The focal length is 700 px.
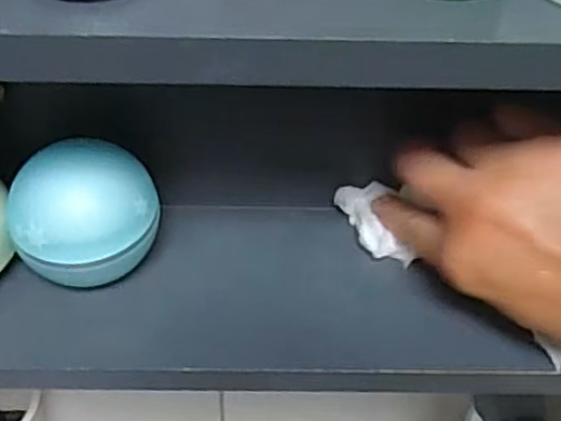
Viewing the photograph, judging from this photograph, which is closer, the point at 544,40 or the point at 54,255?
the point at 544,40

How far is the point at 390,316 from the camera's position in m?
0.342

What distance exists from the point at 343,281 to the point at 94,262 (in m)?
0.120

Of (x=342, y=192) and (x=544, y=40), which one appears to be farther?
(x=342, y=192)

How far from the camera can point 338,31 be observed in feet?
0.761

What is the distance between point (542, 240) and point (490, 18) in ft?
0.302

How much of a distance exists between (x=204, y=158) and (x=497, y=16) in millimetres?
191

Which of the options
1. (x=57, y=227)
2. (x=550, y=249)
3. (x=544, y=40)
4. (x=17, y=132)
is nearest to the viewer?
(x=544, y=40)

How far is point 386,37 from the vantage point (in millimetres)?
231

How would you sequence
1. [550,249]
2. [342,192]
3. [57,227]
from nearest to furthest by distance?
[550,249], [57,227], [342,192]

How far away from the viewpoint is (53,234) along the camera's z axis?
301mm

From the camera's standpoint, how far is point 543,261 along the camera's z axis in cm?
27.5

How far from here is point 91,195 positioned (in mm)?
306

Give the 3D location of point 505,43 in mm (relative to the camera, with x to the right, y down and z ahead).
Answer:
(75, -55, 231)

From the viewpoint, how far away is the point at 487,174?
0.956 ft

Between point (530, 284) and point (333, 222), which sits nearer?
point (530, 284)

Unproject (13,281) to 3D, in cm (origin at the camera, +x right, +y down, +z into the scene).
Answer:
(-12.7, 3.3, 33.3)

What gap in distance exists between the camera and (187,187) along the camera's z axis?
376 mm

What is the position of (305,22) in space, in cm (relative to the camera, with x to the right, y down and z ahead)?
(0.8, -6.3, 23.1)

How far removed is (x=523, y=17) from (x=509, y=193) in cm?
7.7

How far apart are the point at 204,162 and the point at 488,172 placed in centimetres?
15.7

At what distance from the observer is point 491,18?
0.232 meters

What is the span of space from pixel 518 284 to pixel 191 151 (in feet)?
0.603
